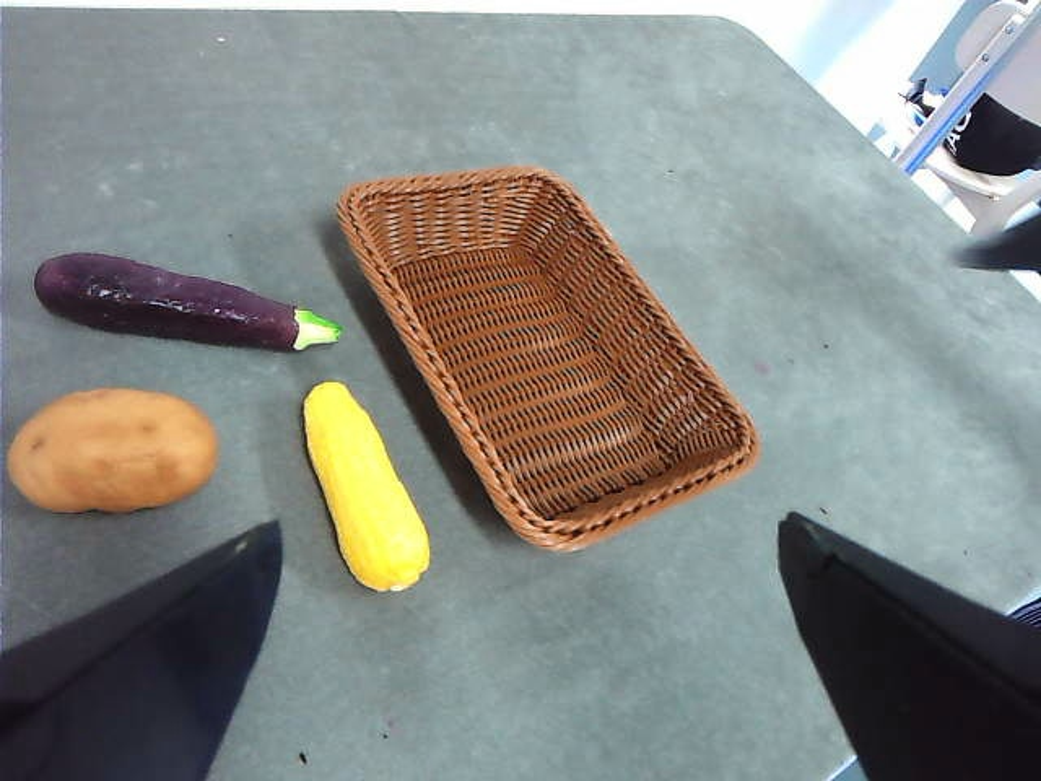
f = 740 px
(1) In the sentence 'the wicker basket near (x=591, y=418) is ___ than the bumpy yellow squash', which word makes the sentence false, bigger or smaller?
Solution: Smaller.
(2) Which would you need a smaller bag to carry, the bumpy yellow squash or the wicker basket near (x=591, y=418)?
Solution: The bumpy yellow squash.
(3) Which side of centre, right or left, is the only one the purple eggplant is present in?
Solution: Left.
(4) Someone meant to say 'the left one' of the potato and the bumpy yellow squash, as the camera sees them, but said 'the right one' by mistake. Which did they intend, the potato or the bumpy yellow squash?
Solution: The potato.
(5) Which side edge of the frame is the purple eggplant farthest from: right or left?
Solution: Right.
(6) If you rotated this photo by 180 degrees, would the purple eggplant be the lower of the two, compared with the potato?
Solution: Yes.
